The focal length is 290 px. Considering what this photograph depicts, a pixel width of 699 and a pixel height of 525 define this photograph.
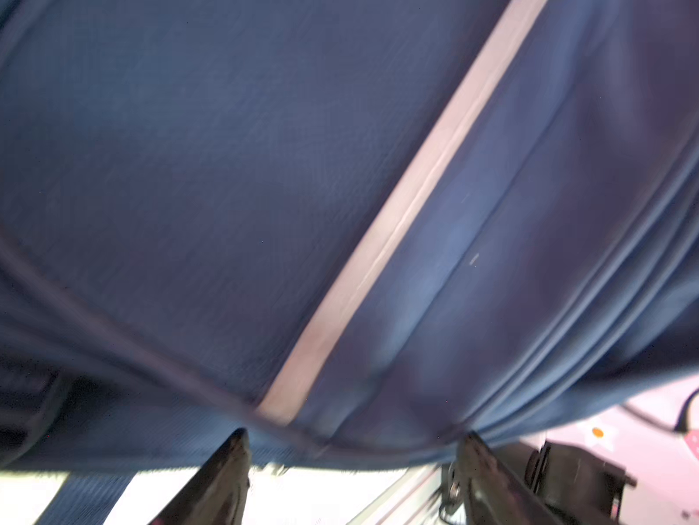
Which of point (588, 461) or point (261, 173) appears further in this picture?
point (588, 461)

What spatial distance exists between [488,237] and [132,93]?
0.102m

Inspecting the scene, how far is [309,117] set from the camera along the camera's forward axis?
0.086 metres

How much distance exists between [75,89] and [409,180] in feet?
0.279

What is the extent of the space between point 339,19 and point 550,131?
0.067 meters

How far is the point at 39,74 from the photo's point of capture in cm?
6.9

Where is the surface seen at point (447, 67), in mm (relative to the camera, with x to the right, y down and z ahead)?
(29, -53, 88)

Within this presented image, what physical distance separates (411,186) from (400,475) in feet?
0.999

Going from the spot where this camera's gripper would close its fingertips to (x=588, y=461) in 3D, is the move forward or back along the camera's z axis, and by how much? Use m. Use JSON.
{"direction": "forward", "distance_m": 0.208}

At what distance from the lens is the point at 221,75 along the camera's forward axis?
3.13 inches

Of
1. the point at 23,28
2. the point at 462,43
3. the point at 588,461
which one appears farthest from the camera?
the point at 588,461

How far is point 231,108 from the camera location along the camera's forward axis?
0.266ft

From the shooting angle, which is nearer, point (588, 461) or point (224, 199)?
point (224, 199)

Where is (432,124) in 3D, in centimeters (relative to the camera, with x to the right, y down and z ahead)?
(2.5, -3.8, 8.8)

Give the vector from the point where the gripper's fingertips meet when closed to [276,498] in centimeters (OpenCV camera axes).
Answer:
(-5.2, 10.0, 10.8)

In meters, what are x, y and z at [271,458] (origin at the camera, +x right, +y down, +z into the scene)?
(-0.029, 0.068, 0.107)

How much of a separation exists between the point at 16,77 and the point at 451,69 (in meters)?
0.106

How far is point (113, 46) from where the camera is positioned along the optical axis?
72 millimetres

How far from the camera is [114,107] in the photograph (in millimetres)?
74

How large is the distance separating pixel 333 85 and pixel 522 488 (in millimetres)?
109

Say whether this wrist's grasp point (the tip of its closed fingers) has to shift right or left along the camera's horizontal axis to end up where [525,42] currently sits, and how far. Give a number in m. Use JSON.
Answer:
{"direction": "right", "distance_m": 0.049}

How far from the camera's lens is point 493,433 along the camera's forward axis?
116 mm

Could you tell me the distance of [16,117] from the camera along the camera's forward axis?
6.9 cm

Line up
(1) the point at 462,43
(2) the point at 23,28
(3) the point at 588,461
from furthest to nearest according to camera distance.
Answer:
(3) the point at 588,461 → (1) the point at 462,43 → (2) the point at 23,28

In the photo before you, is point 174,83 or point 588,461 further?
point 588,461

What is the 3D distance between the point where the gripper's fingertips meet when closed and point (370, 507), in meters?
0.234

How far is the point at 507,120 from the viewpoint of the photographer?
85 millimetres
